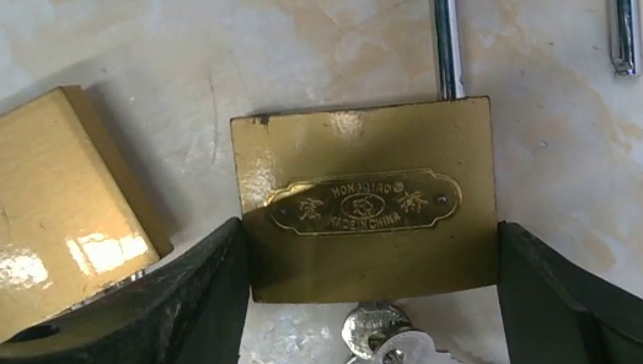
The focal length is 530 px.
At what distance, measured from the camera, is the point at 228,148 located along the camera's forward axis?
15.2cm

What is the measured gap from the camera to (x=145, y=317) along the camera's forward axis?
85 millimetres

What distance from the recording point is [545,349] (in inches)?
3.71

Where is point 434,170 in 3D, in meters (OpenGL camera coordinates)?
(0.028, 0.003, -0.129)

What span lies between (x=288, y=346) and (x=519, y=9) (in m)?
0.117

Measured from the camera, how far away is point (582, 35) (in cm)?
13.4

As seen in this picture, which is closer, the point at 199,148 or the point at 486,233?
the point at 486,233

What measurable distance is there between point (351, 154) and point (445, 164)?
0.023 metres

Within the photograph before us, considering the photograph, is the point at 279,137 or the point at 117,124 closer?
the point at 279,137

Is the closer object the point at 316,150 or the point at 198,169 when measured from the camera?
the point at 316,150

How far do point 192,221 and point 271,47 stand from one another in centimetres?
5.4

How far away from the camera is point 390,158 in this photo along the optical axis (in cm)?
12.9

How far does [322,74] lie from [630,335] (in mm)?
101

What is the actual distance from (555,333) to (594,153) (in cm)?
7.2

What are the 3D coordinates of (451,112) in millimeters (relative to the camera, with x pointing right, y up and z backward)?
(32, 17, -126)

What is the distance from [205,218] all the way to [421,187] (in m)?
0.064

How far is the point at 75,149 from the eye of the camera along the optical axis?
5.50 inches

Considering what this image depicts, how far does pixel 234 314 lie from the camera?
0.122m

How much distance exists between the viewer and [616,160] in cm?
14.0

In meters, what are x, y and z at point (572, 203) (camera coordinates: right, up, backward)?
(0.071, -0.006, -0.143)

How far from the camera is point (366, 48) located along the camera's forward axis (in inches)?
5.60
